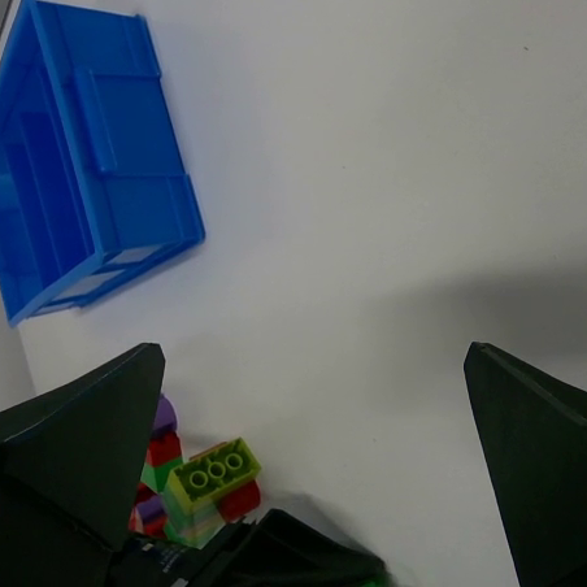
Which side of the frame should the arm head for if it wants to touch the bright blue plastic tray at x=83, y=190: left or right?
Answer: left
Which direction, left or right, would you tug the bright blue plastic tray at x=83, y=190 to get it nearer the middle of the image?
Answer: right
